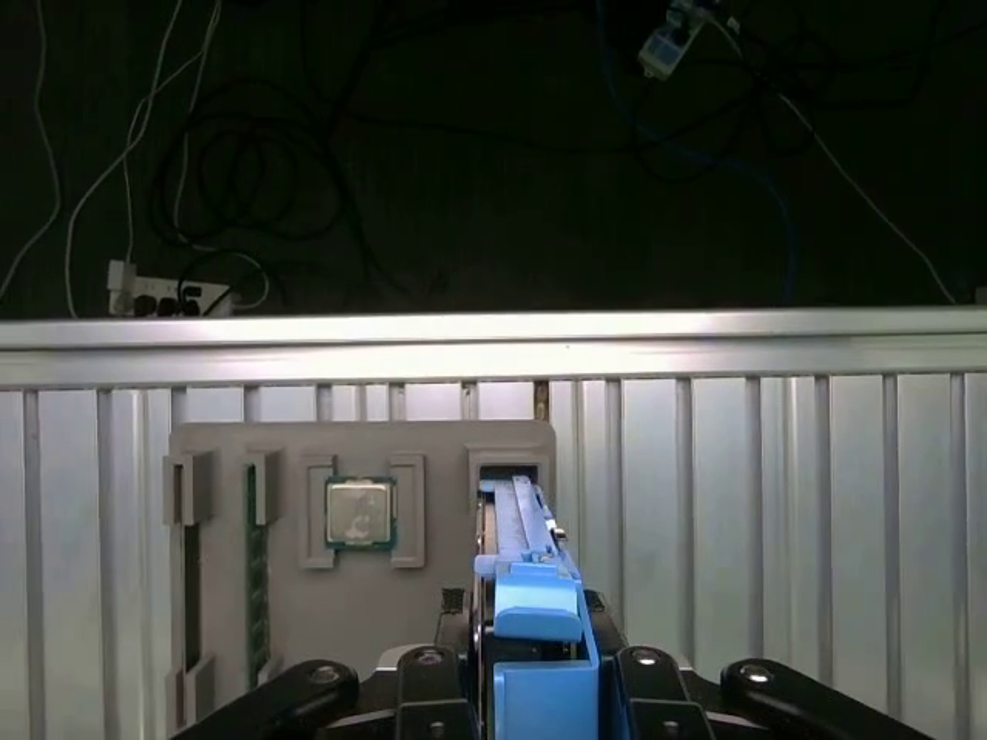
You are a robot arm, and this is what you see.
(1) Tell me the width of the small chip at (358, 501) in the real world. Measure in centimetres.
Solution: 3.4
